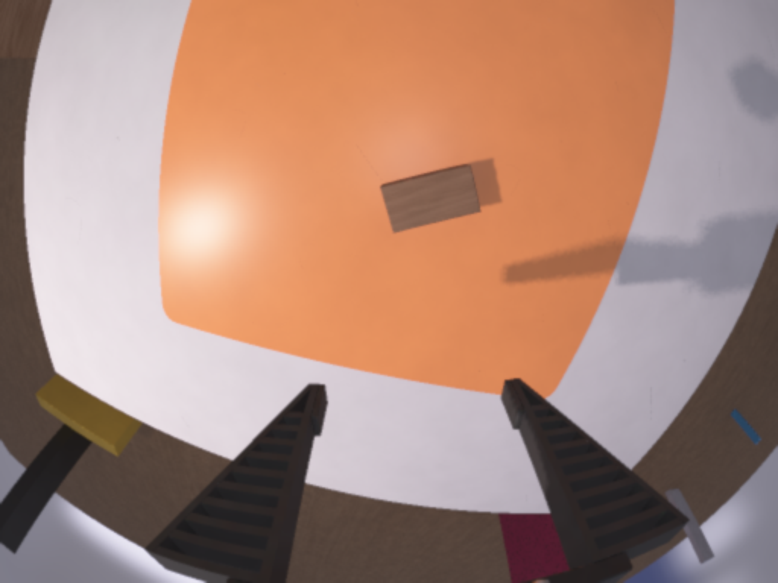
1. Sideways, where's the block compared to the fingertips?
Right by 1.2 centimeters
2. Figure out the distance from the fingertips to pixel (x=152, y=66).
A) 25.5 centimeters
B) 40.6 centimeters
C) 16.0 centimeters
A)
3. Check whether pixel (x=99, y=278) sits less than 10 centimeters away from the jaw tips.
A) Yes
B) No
B)
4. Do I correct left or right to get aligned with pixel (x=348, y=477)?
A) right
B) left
B)
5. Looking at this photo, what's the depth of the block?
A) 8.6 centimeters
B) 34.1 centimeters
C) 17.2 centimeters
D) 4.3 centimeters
C)
